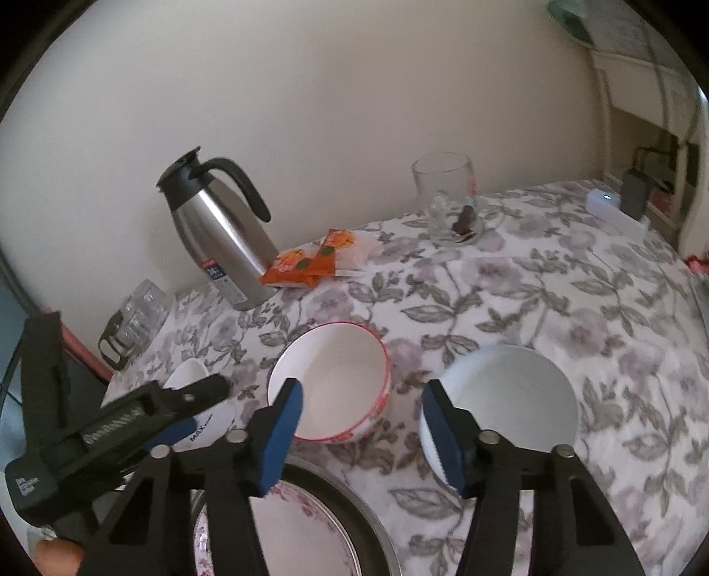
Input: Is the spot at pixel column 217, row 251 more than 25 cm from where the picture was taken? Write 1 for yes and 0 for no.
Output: 1
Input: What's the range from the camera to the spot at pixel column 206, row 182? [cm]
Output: Looks like 32.3 cm.
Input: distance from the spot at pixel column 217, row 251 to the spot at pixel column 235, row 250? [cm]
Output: Roughly 2.8 cm.
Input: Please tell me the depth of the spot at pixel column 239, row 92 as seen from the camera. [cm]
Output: I'd say 32.1 cm.
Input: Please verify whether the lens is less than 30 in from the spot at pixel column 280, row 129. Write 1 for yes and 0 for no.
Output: 1
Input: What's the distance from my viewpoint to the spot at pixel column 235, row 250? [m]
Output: It's about 0.377 m away.
